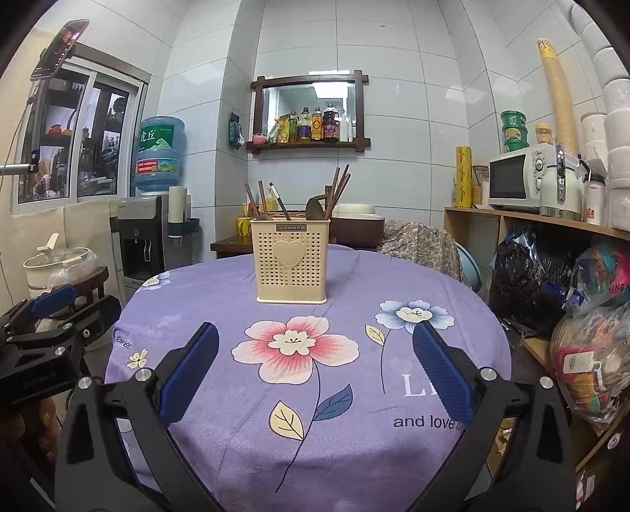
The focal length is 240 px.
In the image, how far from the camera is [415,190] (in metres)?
1.390

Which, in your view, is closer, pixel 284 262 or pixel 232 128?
pixel 284 262

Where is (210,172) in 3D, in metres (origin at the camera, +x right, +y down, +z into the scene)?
(-0.549, -0.427, 1.125)

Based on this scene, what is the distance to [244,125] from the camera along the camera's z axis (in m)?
1.373

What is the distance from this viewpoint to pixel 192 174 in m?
1.140

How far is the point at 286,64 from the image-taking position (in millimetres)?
1313

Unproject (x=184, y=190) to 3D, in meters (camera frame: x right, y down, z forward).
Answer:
(-0.602, -0.292, 0.970)

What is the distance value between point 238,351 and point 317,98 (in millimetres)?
1575

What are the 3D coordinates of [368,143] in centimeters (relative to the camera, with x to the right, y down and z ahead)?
(31.8, -67.1, 133.7)

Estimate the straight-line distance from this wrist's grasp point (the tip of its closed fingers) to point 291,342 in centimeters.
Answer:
21.2

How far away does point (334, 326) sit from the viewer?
0.365 m

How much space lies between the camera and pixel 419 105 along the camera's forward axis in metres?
1.263

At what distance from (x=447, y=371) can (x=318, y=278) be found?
1.216ft

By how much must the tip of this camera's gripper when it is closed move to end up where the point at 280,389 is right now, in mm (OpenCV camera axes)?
(-39, 106, 96)

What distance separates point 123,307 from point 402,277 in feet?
4.528

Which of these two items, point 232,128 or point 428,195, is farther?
point 428,195

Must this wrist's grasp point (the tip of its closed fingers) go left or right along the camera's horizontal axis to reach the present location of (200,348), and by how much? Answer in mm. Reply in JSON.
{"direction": "left", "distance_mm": 50}

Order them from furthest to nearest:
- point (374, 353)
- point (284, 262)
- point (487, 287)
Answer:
point (487, 287), point (284, 262), point (374, 353)

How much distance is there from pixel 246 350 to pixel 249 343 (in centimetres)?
1.8

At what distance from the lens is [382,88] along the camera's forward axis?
1274mm

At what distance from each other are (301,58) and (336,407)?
1884 mm

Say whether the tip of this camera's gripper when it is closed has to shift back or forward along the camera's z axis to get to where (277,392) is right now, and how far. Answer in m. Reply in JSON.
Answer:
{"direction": "forward", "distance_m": 0.093}

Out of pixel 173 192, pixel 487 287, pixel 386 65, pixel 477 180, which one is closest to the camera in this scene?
pixel 173 192

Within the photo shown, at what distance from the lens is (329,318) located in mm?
393

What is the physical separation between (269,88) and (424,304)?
1648 millimetres

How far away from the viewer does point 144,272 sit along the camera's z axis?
3.290 ft
